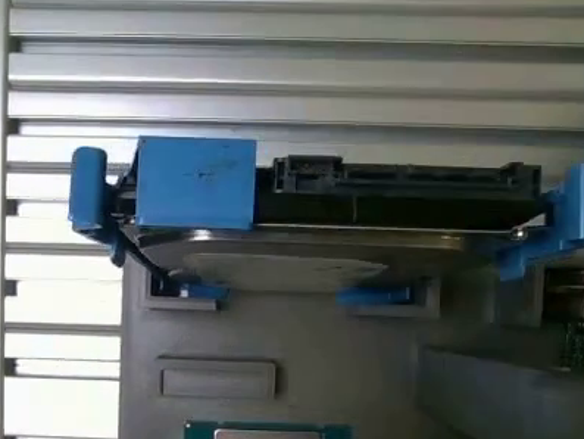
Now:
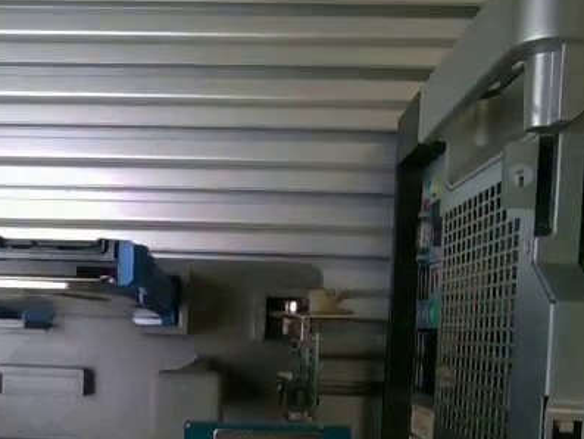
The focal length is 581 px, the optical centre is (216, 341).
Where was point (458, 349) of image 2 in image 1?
out of view
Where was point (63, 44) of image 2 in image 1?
out of view
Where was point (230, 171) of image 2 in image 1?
[459, 103]
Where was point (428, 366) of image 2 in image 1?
out of view
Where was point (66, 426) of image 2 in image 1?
hidden
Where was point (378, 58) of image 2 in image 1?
out of view
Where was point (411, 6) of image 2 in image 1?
out of view
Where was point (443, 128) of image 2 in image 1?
out of view
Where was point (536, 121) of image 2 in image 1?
out of view
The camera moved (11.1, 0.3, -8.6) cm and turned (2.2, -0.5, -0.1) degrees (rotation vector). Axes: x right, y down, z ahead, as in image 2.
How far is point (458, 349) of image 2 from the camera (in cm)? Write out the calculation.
In image 1: out of view, so can't triangulate
Estimated depth ≈ 27.8 cm
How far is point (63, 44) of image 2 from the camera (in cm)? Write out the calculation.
In image 1: out of view, so can't triangulate
Estimated depth ≈ 37.0 cm
